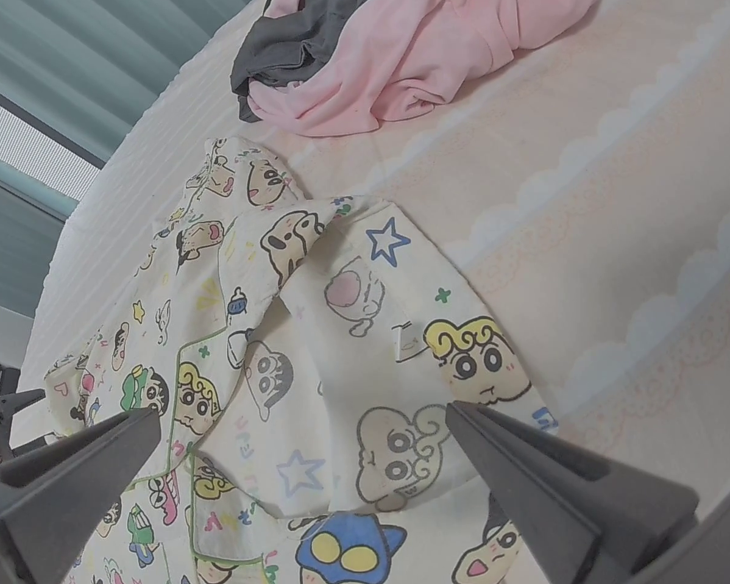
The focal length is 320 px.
**How far away does the spot at (3, 279) sit from the point where this was shot?
[1] 125.3 cm [2] 297.8 cm [3] 459.2 cm [4] 193.2 cm**
1

**how far is it the spot at (326, 144) to the spot at (3, 279)
[1] 460.3 cm [2] 825.6 cm [3] 256.6 cm [4] 1480.8 cm**
3

**Depth of the spot at (209, 261) from the viewer?
[1] 13.5 cm [2] 23.7 cm**
2

**which one closer to camera, the spot at (408, 159) or the spot at (465, 346)?
[1] the spot at (465, 346) [2] the spot at (408, 159)**
1

**Estimate the distance between the camera and the spot at (459, 298).
[1] 22.0 cm [2] 14.4 cm**
2

**What's the range from the camera to the spot at (326, 144)?
[1] 11.4 cm [2] 5.5 cm [3] 23.6 cm [4] 49.0 cm**
3

